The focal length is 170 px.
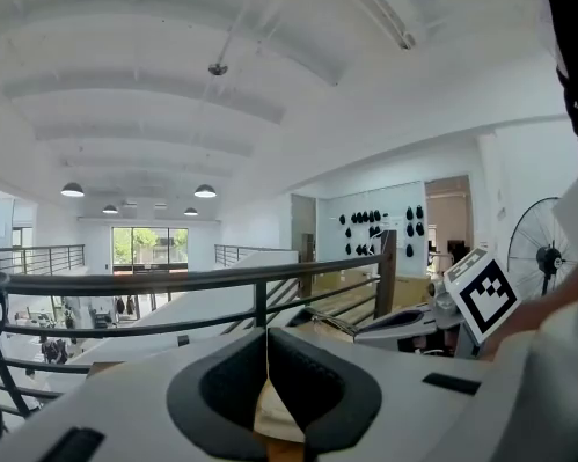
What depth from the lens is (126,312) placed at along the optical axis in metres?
5.078

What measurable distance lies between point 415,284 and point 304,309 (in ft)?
6.481

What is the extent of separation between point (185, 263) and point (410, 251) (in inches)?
265.17

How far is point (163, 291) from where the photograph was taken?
0.552m

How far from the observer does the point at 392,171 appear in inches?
126.97

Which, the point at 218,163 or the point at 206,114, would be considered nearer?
the point at 206,114

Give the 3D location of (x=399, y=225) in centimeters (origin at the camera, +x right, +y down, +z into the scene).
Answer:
(229.1, -14.2, 342.5)

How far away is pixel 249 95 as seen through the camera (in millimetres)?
2673

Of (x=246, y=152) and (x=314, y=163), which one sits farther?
(x=246, y=152)

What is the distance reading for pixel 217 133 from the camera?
3.610 meters

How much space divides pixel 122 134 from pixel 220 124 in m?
2.257

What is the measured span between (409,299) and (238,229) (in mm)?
4749

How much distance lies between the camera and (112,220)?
4.247 metres

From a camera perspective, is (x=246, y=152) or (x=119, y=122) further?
(x=246, y=152)

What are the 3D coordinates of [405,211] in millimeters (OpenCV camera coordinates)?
(2392, -421, 3321)

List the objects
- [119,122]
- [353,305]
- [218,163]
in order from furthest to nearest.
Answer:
[218,163], [119,122], [353,305]

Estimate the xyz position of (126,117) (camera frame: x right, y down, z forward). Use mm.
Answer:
(-3135, -2402, 2296)

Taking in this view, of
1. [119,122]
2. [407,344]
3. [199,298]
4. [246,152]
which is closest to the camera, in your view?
[407,344]

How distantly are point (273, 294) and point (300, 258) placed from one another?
0.794 metres

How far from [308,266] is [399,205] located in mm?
3347

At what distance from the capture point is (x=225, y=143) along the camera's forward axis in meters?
3.998

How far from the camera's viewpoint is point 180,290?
0.587 m

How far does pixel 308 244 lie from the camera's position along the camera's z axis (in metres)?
2.862
